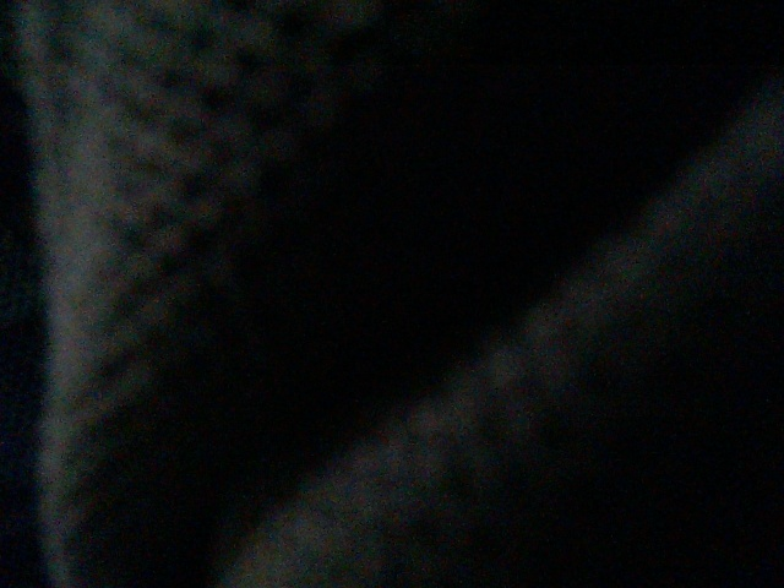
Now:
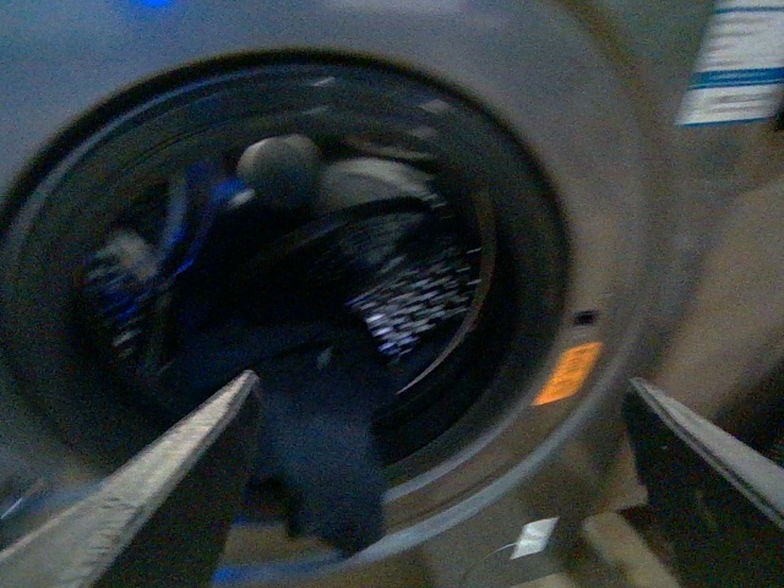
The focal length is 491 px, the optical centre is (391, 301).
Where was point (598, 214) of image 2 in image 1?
out of view
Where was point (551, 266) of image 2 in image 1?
out of view
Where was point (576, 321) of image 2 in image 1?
out of view
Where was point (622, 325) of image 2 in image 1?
out of view
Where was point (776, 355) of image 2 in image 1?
out of view
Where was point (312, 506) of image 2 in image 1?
out of view
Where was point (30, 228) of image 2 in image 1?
out of view
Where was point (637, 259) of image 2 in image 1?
out of view
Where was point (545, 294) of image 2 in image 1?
out of view
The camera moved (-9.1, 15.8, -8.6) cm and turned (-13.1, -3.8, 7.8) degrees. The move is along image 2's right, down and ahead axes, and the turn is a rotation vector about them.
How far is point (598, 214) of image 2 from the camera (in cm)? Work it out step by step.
In image 1: out of view, so can't triangulate
Depth by eye ≈ 34.0 cm
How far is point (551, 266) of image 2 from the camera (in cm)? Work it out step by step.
In image 1: out of view, so can't triangulate
Depth by eye ≈ 36.7 cm
